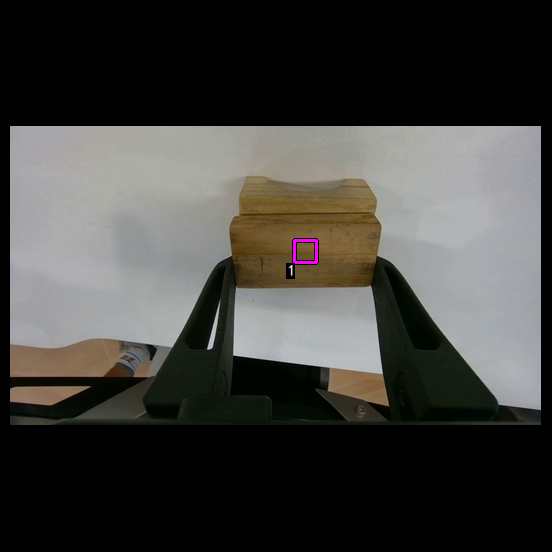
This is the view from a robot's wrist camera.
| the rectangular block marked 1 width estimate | 35 mm |
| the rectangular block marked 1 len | 68 mm |
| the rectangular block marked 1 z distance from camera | 124 mm |
